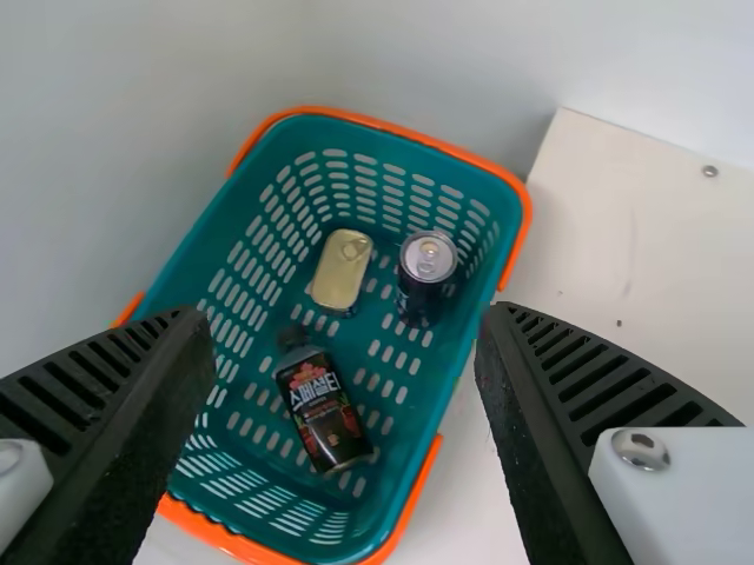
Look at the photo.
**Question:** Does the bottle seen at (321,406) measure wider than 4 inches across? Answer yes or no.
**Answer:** no

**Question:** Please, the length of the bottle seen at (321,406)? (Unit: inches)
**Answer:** It measures roughly 6.4 inches.

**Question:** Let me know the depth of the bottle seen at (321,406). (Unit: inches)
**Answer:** Somewhere near 18.4 inches.

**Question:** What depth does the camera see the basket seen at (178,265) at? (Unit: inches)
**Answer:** About 15.4 inches.

